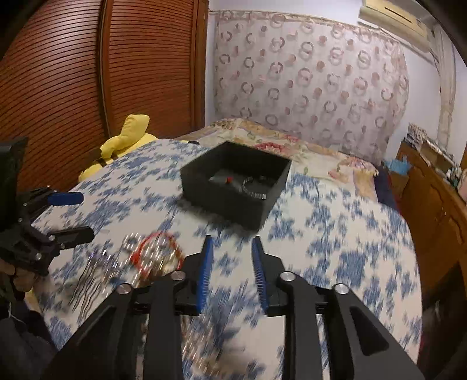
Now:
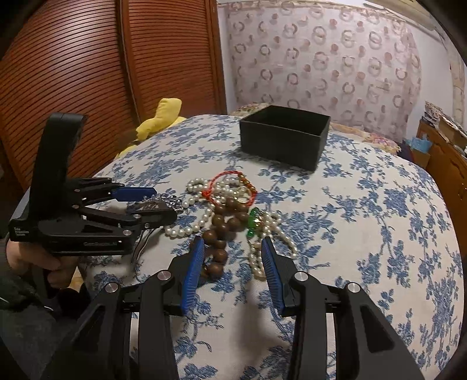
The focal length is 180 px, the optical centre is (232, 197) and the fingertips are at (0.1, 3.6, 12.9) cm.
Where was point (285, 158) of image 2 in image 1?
[227, 215]
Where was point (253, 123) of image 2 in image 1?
[192, 177]
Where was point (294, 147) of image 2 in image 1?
[235, 206]
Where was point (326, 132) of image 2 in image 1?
[284, 177]
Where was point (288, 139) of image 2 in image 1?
[229, 198]
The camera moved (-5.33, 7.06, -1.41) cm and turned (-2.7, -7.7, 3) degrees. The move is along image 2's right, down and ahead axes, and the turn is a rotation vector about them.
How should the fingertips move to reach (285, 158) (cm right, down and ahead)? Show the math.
Same point in image 1: (227, 215)
Lens distortion: small
Corrected for the turn = (227, 215) rotated by (2.7, 7.7, -3) degrees = (252, 206)
Disparity in y = 206 - 158 = 48 px
Pixels from centre = 206 - 197 = 9 px
Depth = (focal length * move down - pixels from centre * move ahead) / disparity = (180 * 7.06 - 9 * (-1.41)) / 48 = (1270.8 - (-12.69)) / 48 = 1283.49 / 48 = 26.7 cm
Right of the camera ~ 8.3 cm
Down from the camera ~ -5.9 cm
From the fingertips = (right, down, depth) - fingertips = (8.3, -5.9, 26.7) - (0.1, 3.6, 12.9) = (8.2, -9.5, 13.8) cm
If I closed now, would that point be between the fingertips? no
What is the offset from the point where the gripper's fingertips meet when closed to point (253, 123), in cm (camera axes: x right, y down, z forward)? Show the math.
Same point in image 1: (192, 177)
Lens distortion: too large to triangulate
Depth by eye ~ 25.3 cm
Right of the camera ~ 3.1 cm
Down from the camera ~ -11.0 cm
From the fingertips = (right, down, depth) - fingertips = (3.1, -11.0, 25.3) - (0.1, 3.6, 12.9) = (3.0, -14.6, 12.4) cm
If I closed now, would that point be between the fingertips? no
